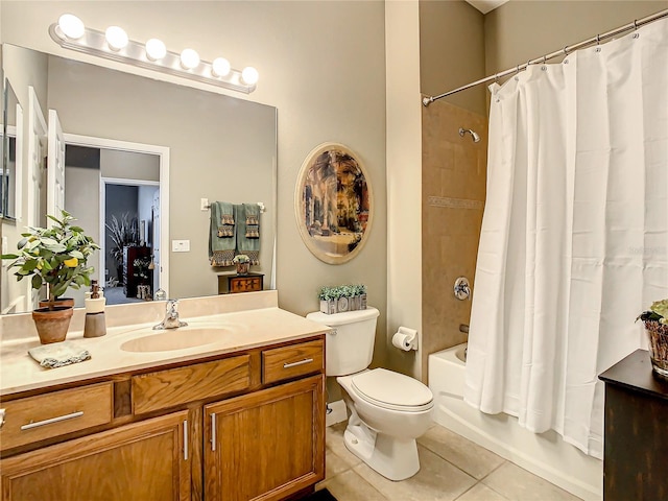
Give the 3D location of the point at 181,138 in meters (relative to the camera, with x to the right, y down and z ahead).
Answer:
(-0.75, -0.55, 1.75)

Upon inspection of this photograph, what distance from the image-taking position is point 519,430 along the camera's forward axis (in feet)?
6.19

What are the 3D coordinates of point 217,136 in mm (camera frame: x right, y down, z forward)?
(-605, -594, 1846)

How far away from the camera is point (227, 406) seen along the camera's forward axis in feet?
4.37

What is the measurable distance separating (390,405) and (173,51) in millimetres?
1988

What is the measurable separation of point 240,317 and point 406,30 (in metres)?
2.12

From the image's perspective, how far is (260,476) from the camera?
1.43m

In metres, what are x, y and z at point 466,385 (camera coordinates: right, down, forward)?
(0.76, 0.78, 2.05)

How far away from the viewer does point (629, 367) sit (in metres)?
1.25

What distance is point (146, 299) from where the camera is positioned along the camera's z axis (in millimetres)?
1662

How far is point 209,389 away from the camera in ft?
4.26

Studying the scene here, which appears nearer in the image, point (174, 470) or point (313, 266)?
point (174, 470)

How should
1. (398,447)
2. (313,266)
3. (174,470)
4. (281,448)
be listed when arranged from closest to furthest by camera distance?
(174,470)
(281,448)
(398,447)
(313,266)

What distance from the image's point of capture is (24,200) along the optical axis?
4.54 ft

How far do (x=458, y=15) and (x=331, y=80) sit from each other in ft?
3.81

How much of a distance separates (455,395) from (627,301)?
1.09 m

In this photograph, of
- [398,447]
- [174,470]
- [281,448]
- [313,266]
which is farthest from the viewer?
[313,266]

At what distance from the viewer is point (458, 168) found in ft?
8.32

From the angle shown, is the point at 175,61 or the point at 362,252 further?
the point at 362,252

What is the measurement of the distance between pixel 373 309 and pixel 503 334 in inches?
29.0

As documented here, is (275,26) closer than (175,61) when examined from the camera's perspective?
No

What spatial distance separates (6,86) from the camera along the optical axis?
1.34 m

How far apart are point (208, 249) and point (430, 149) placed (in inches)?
60.5
